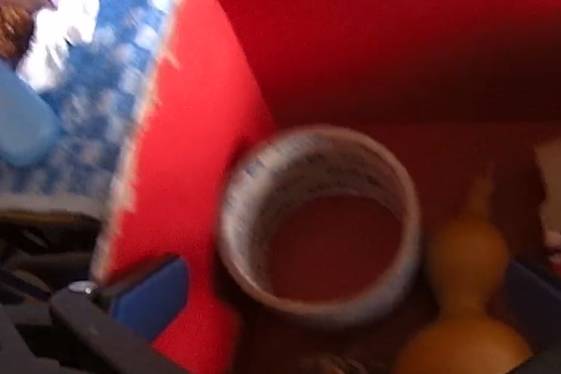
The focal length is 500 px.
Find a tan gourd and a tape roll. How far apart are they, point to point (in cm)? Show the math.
Tan gourd: at (464, 349), depth ≈ 17.4 cm
Tape roll: at (301, 166), depth ≈ 23.5 cm
Difference in the image plane ≈ 9.5 cm
Depth difference = 23.5 − 17.4 = 6.1 cm
Distance = √(difference in the image plane² + depth difference²) = √(9.5² + 6.1²) = 11.3 cm
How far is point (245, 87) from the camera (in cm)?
22.7
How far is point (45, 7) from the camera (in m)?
0.387
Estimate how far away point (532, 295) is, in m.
0.116
